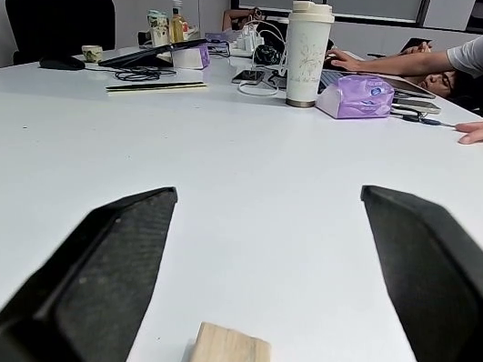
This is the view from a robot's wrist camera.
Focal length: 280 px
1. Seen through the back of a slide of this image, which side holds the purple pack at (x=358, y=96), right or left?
left
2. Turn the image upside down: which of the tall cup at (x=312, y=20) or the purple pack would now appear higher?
the purple pack
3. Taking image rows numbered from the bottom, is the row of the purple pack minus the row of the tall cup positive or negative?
negative
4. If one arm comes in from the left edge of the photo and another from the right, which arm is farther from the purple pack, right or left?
left
